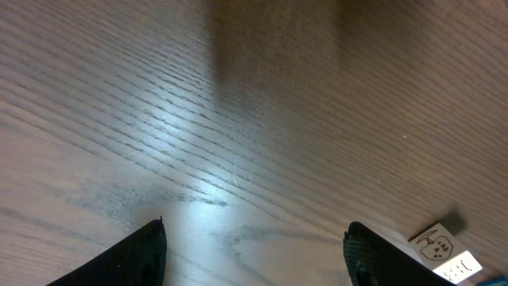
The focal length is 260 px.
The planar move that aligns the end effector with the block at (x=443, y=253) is 14 centimetres right and 9 centimetres down.
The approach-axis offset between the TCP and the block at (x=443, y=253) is 7 centimetres.
